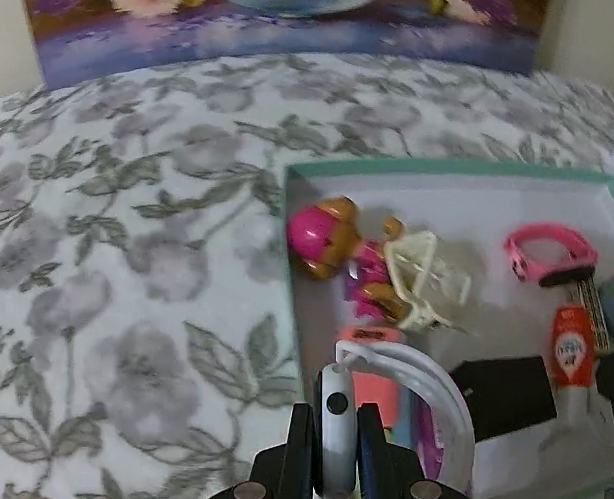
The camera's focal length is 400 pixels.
Question: Camera distance of the white smartwatch at x=446, y=406, in metres? Tell me briefly.
Answer: The depth is 0.107 m.

Question: Depth estimate for pixel x=104, y=116, please. Report lengths in metres. Tell me briefly.
Answer: About 0.348 m.

Question: Say the depth of the teal-rimmed white tray at x=449, y=172. Report lengths in metres. Tell me briefly.
Answer: The camera is 0.276 m from the teal-rimmed white tray at x=449, y=172.

